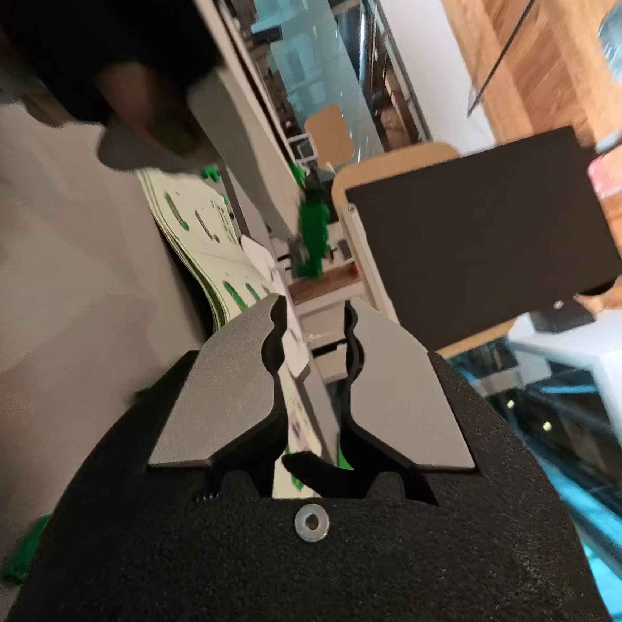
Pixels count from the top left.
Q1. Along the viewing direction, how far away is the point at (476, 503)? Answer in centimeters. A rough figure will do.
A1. 5 cm from the camera.

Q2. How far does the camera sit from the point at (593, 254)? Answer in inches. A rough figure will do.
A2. The camera is 20 in from the point at (593, 254).

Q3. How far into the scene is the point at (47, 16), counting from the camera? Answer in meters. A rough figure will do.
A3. The depth is 0.07 m.

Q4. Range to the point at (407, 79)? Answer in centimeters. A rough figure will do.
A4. The point at (407, 79) sits about 379 cm away.

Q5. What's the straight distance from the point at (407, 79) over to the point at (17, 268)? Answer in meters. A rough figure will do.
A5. I'd say 4.86 m.

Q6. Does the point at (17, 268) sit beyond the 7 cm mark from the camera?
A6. Yep.

